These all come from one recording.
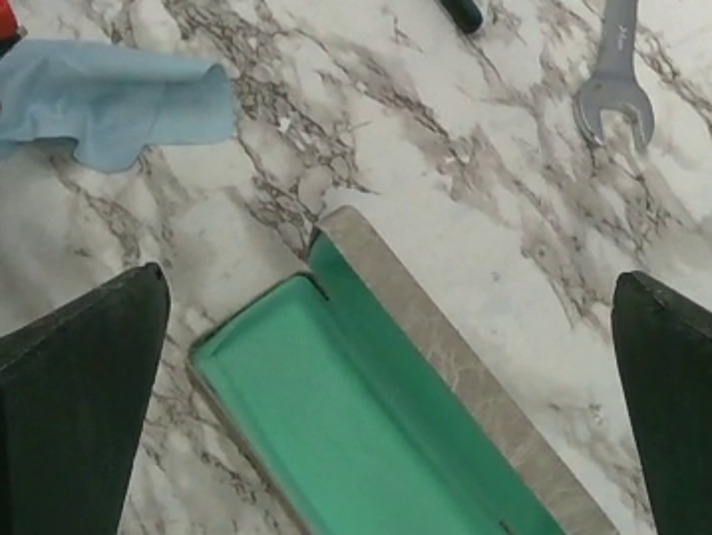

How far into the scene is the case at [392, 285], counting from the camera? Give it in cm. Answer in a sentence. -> The camera's distance to the case at [392, 285] comes out to 28.8 centimetres.
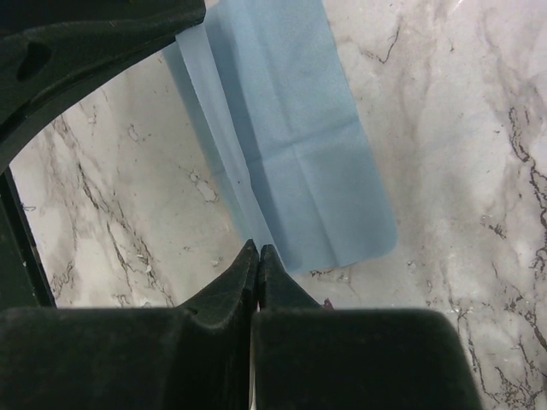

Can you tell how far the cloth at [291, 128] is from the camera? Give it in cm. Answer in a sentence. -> From the lens, the cloth at [291, 128] is about 15.6 centimetres away.
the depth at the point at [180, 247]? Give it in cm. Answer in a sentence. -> The distance from the camera to the point at [180, 247] is 19.6 centimetres.
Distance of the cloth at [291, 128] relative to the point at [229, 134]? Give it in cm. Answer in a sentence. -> The distance from the point at [229, 134] to the cloth at [291, 128] is 3.0 centimetres.
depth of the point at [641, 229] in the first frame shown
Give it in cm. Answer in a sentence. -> The point at [641, 229] in the first frame shown has a depth from the camera of 41.4 centimetres.
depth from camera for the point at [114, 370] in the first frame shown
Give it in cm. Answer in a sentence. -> Looking through the camera, the point at [114, 370] in the first frame shown is about 13.0 centimetres away.
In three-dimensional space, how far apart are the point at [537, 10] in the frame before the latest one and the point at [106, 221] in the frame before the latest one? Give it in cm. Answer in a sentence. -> The point at [537, 10] in the frame before the latest one and the point at [106, 221] in the frame before the latest one sit about 27.0 centimetres from each other.
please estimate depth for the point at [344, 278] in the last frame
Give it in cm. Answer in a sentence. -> The depth of the point at [344, 278] in the last frame is 16.6 centimetres.
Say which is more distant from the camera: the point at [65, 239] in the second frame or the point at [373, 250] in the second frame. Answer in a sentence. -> Of the point at [65, 239] in the second frame and the point at [373, 250] in the second frame, the one sitting further away is the point at [65, 239] in the second frame.
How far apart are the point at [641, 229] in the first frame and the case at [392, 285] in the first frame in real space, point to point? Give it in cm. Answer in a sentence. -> The actual distance between the point at [641, 229] in the first frame and the case at [392, 285] in the first frame is close to 19.2 centimetres.
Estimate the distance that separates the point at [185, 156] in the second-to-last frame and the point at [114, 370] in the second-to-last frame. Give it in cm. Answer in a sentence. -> From the point at [185, 156] in the second-to-last frame to the point at [114, 370] in the second-to-last frame it is 25.9 centimetres.
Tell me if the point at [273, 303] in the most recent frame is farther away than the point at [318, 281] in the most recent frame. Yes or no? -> no
